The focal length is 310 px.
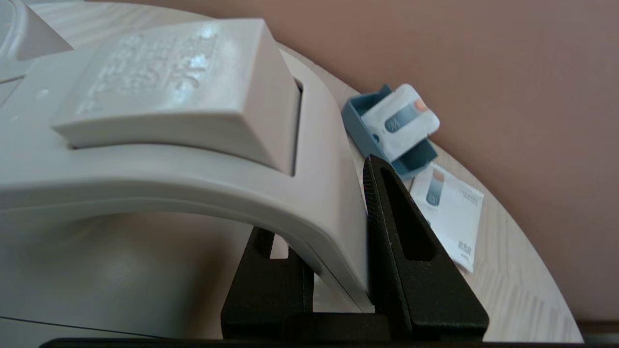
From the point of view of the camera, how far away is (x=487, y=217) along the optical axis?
15.97 inches

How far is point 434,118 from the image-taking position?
356 millimetres

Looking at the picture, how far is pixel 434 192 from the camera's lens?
1.248 ft

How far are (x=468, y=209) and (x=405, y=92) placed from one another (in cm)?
16.7

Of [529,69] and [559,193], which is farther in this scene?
[559,193]

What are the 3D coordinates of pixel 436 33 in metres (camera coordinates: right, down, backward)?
(0.129, -0.145, -0.318)

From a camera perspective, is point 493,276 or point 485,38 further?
point 493,276

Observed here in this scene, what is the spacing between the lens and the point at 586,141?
339mm

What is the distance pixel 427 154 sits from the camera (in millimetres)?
367

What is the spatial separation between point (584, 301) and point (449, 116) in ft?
1.65

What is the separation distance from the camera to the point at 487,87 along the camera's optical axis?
0.34 meters

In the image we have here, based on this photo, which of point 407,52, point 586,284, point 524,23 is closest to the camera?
point 524,23

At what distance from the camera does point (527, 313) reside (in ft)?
1.18

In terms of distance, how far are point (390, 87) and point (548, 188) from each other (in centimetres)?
25.1

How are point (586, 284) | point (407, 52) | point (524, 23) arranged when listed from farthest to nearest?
point (586, 284), point (407, 52), point (524, 23)

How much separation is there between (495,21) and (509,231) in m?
0.27

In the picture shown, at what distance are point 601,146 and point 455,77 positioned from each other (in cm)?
17.5

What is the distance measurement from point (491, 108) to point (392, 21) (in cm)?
15.1

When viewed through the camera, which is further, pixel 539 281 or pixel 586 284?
pixel 586 284

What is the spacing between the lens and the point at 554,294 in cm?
38.8

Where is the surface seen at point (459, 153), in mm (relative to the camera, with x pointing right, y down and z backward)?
(205, -28, -429)

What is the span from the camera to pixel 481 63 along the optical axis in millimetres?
323

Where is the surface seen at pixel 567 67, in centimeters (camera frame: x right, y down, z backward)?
(24.5, -10.2, -29.4)
